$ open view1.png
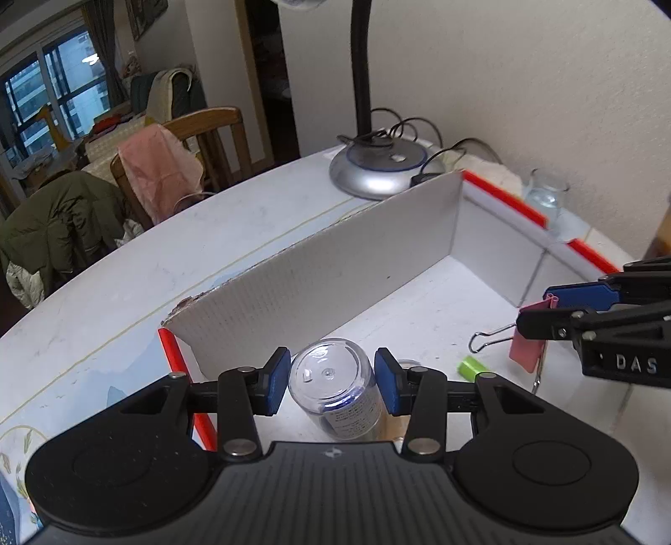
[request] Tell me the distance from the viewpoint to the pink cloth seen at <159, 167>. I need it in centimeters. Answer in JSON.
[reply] {"estimate_cm": 82.5}
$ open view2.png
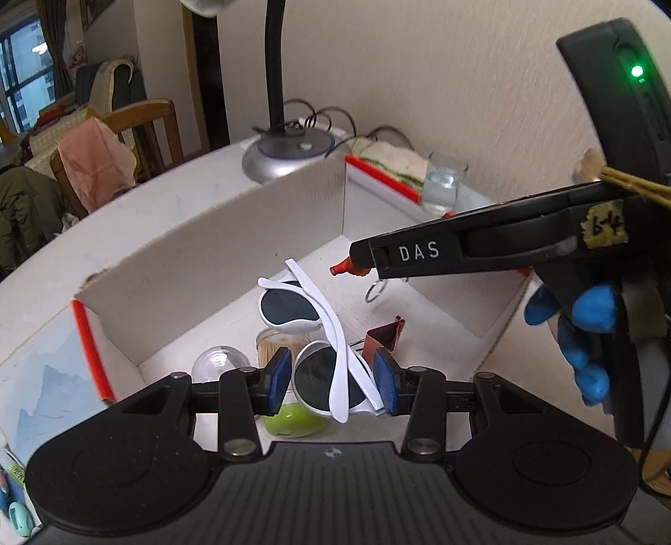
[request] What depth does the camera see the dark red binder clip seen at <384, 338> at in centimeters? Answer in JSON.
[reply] {"estimate_cm": 23.5}
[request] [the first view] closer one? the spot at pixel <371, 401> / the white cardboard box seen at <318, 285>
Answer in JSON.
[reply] {"estimate": "spot at pixel <371, 401>"}
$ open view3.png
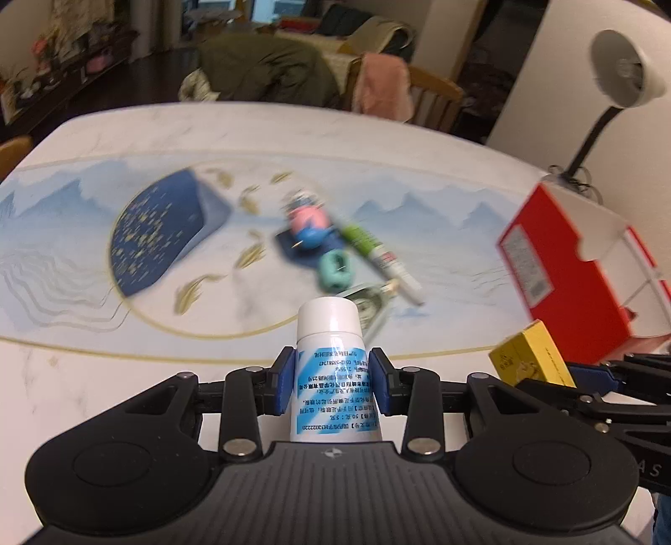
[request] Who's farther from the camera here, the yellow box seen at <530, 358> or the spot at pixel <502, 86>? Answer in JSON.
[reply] {"estimate": "spot at pixel <502, 86>"}
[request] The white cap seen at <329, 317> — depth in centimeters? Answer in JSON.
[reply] {"estimate_cm": 14.2}
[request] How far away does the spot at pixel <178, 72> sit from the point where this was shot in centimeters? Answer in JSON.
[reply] {"estimate_cm": 254.6}
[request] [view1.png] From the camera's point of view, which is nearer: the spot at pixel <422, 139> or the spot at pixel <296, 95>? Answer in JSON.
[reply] {"estimate": "spot at pixel <422, 139>"}
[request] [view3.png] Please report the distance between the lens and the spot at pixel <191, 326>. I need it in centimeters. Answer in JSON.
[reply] {"estimate_cm": 23.0}
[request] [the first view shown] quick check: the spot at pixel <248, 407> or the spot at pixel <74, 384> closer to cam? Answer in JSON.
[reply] {"estimate": "spot at pixel <248, 407>"}
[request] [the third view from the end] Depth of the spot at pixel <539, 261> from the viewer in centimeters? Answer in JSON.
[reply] {"estimate_cm": 23.0}
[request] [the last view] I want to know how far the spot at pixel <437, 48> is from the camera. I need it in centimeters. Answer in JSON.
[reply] {"estimate_cm": 155.9}
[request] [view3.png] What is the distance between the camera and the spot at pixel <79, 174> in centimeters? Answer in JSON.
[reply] {"estimate_cm": 31.0}
